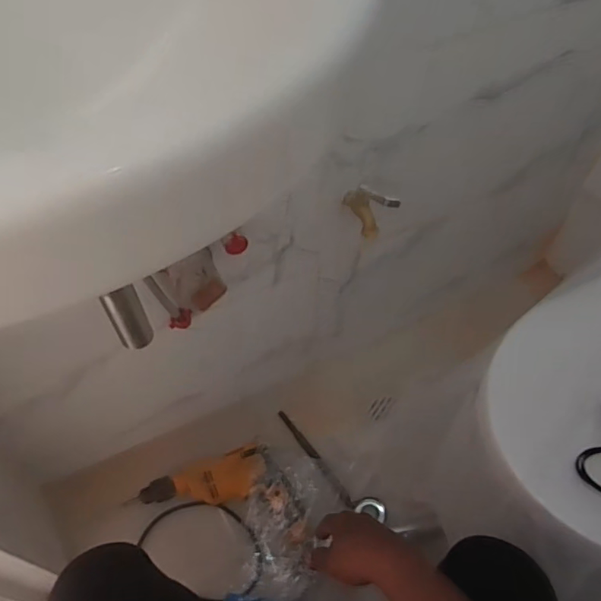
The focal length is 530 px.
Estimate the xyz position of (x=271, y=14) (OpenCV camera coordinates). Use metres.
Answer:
(-0.015, -0.145, 0.303)

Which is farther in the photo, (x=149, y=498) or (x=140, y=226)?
(x=149, y=498)

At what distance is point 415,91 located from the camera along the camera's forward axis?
739 mm

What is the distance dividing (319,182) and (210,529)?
2.013 feet

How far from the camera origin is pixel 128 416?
965 millimetres

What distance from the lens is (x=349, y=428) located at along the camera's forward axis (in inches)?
40.43

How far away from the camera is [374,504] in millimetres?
905

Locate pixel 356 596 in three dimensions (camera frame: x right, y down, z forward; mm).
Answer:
(90, 482, 793)

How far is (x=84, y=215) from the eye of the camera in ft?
0.571

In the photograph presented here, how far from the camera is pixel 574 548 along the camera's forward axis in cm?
48.9

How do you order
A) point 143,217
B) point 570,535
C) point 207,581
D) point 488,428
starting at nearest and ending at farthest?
point 143,217
point 570,535
point 488,428
point 207,581

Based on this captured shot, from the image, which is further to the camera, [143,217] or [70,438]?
[70,438]

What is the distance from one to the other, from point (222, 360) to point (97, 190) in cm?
84.9

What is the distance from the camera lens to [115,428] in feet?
3.132

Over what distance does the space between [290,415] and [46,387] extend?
0.445m

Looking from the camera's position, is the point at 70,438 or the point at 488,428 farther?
the point at 70,438

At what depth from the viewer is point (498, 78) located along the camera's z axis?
785 millimetres

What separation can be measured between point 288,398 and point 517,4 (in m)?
0.710

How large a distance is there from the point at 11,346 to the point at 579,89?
101.9 centimetres

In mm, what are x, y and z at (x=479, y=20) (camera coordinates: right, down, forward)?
(220, -336, 707)

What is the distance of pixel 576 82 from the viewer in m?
0.973

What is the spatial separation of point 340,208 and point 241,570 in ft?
2.008

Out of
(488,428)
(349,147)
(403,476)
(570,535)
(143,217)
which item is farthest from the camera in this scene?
(403,476)
